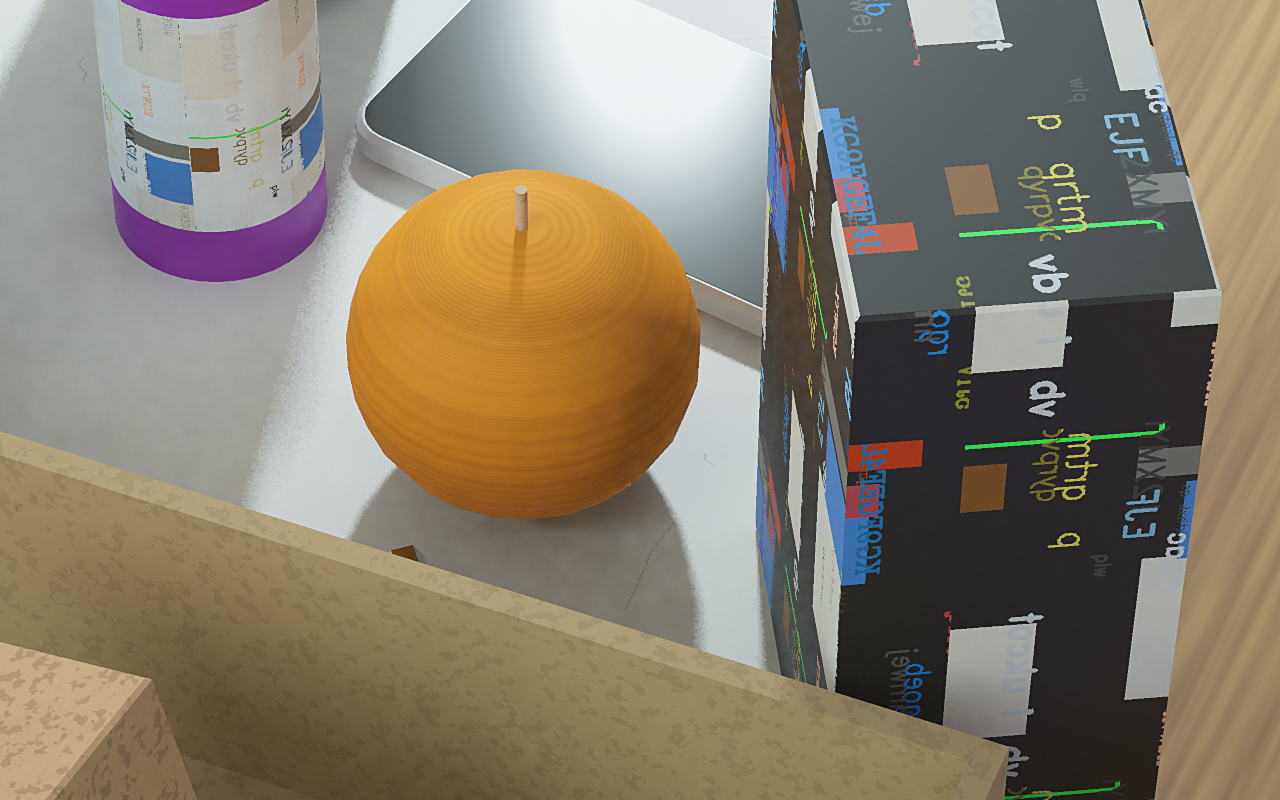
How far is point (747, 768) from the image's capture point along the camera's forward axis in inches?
33.37

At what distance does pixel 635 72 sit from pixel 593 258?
0.127 meters

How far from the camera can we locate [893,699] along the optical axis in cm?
84.5

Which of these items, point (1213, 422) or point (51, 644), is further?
point (1213, 422)

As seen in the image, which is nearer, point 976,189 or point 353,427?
point 976,189

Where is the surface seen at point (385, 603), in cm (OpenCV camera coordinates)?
(-4.6, 3.7, 85.5)

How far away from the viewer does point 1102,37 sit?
0.821 metres

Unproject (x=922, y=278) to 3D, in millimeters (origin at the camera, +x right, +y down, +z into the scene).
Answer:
(47, -20, 780)

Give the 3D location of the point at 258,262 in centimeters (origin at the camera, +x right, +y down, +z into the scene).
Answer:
(-8.1, -2.9, 100.6)

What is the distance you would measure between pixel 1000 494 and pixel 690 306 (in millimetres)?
145

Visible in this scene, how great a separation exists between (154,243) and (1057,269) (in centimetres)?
28.2

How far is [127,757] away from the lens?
795 millimetres

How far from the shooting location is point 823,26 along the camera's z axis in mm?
823

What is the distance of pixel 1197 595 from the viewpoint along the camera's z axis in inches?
37.43

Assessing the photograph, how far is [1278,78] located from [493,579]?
23.0cm

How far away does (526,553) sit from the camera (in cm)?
95.4

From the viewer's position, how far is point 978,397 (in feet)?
2.592

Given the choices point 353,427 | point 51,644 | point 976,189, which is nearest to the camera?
point 976,189

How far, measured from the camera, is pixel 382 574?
85.0 cm

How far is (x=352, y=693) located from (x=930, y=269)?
6.29 inches

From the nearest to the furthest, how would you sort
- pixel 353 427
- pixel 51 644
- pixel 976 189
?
pixel 976 189 < pixel 51 644 < pixel 353 427

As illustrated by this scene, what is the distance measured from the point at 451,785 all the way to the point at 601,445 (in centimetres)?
7.9
